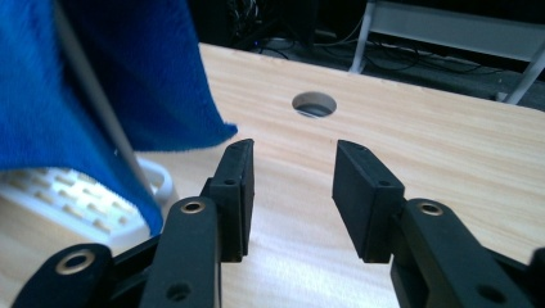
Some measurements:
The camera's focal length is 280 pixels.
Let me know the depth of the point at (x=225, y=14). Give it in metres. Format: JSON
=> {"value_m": 1.416}
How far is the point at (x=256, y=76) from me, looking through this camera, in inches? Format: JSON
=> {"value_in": 14.3}
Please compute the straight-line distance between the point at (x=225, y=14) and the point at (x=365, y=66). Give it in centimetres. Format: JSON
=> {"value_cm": 85.4}
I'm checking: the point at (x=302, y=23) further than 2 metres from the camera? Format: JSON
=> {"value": false}
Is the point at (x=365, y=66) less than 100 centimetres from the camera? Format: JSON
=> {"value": false}
